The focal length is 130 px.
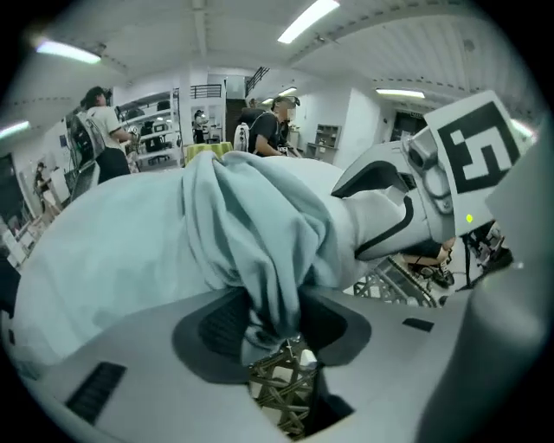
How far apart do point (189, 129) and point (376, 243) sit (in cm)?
373.7

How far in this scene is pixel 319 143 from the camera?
3410mm

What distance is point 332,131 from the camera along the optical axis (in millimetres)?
2919

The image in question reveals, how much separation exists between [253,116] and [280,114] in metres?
0.47

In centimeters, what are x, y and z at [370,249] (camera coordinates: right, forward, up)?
(10.7, 12.6, -3.1)

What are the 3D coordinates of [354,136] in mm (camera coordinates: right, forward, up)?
(2180, 2859, 2346)

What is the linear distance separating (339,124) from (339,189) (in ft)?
12.69

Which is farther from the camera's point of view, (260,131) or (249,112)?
(249,112)

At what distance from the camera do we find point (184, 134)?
233.5 centimetres

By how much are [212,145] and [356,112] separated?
3.60 metres

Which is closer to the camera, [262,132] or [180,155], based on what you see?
[262,132]

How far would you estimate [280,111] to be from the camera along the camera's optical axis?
3.276ft

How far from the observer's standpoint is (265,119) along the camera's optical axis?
952 mm

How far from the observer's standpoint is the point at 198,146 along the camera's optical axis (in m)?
1.33

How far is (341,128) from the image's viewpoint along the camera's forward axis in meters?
2.69

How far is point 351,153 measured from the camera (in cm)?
315.8

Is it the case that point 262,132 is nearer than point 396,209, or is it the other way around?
point 396,209
